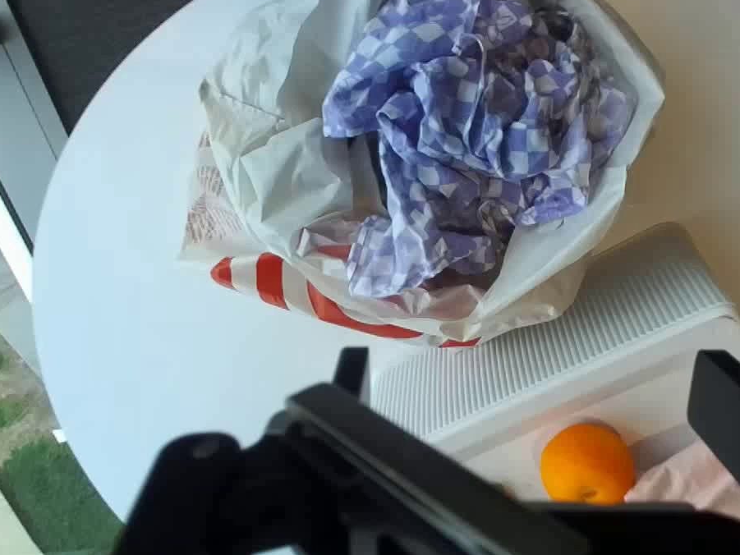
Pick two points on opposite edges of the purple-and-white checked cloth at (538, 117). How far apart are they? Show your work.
Actual size ≈ 17.8 cm
Endpoints: (378, 143), (630, 103)
Apparent size = √((630 − 378)² + (143 − 103)²) = 255 px
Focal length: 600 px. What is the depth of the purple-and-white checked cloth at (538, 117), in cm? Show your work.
Depth = focal length × actual size / apparent size = 600 × 17.8 / 255 = 41.9 cm
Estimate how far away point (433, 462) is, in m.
0.095
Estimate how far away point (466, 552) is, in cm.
7.7
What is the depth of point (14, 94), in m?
1.343
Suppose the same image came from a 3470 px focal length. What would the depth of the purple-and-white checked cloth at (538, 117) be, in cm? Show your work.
Depth = focal length × actual size / apparent size = 3470 × 17.8 / 255 = 242.2 cm
